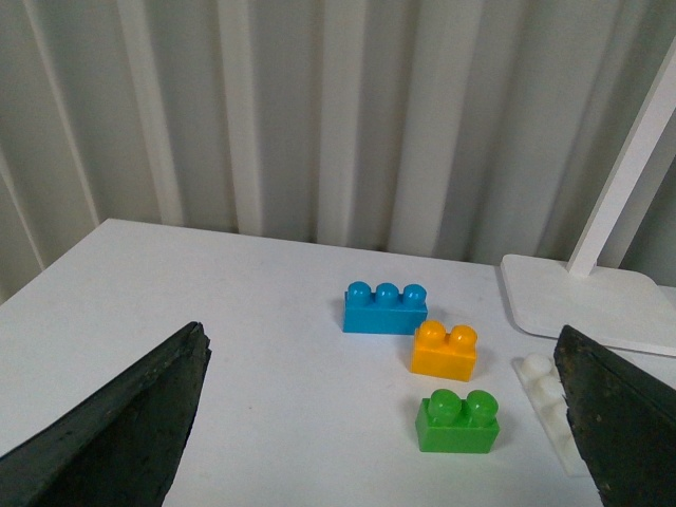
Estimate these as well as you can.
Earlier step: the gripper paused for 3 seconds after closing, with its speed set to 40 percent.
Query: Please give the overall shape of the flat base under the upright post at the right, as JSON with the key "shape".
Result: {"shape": "rounded rectangle"}
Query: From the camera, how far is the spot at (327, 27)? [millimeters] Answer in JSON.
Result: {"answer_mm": 559}
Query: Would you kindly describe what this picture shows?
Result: Several toy building bricks with rounded studs sit on a table in front of a pale curtain, with two dark gripper fingers at the edges of the view.
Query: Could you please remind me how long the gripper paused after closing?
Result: 3 seconds
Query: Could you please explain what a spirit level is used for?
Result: A spirit level is used to check whether a surface is perfectly horizontal or vertical.
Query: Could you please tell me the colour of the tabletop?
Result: White
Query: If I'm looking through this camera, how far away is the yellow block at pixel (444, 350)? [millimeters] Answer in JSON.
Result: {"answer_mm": 439}
